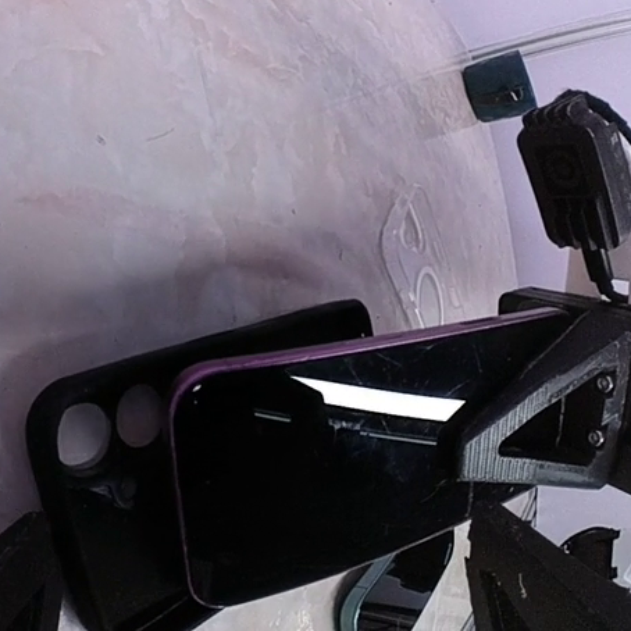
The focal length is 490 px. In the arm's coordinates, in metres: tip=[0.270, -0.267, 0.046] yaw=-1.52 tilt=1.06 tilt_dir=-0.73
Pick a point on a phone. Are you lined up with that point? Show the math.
Phone: at (312, 474)
Where the gripper would land, going straight down: (195, 527)
Offset right in the picture ≈ 0.025 m
Offset up in the picture ≈ 0.011 m
Picture right, in the arm's axes = (cos(yaw), sin(yaw)) = (cos(-1.52), sin(-1.52)) = (0.051, -0.999)
Picture up, in the arm's axes = (-sin(yaw), cos(yaw)) = (0.999, 0.051)
Move = offset right × picture right + offset up × picture up = 0.025 × (0.051, -0.999) + 0.011 × (0.999, 0.051) = (0.012, -0.024) m
Goal = tip + move = (0.270, -0.267) + (0.012, -0.024) = (0.282, -0.291) m
Distance to move = √(0.012² + (-0.024)²) = 0.027 m
Lined up (within 0.02 m)? 0.027 ≥ 0.02, so no
